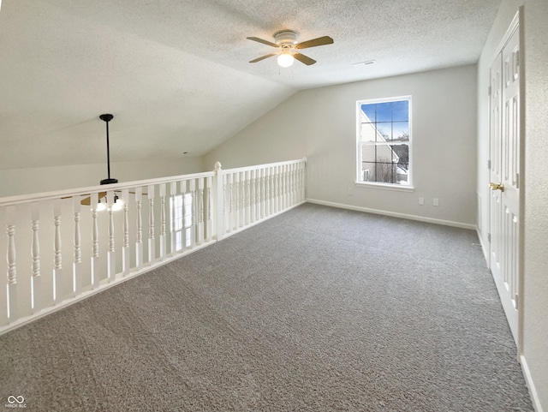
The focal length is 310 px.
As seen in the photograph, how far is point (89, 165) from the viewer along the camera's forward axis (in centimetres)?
573

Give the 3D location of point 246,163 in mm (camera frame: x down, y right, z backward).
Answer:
(-1035, -673, -7496)

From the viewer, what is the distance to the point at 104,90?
4004 mm

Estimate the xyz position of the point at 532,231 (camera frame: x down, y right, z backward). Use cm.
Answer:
(13, 134, -161)

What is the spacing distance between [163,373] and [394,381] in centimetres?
130

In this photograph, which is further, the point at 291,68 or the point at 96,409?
the point at 291,68

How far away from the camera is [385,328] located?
2191mm

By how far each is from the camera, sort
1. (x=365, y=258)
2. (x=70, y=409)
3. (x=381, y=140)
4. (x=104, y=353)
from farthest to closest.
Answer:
(x=381, y=140) > (x=365, y=258) > (x=104, y=353) > (x=70, y=409)

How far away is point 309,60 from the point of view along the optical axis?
3504 mm

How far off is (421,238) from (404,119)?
225 cm

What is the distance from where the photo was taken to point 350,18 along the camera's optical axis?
3.00 metres

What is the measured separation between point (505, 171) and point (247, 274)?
7.86 feet

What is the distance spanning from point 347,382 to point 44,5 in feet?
12.1

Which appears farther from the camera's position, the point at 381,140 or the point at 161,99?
the point at 381,140

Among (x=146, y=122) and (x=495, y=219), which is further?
(x=146, y=122)

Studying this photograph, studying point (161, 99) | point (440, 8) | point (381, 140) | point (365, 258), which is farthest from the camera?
point (381, 140)

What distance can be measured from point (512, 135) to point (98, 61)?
405 cm

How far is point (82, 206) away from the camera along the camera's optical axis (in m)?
5.77

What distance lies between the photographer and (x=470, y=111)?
456 cm

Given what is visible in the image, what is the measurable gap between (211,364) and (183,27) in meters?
3.12

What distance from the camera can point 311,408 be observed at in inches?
60.4

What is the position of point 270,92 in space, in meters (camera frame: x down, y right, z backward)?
(-2.21, -0.08, -6.06)

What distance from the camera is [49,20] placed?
2.80m
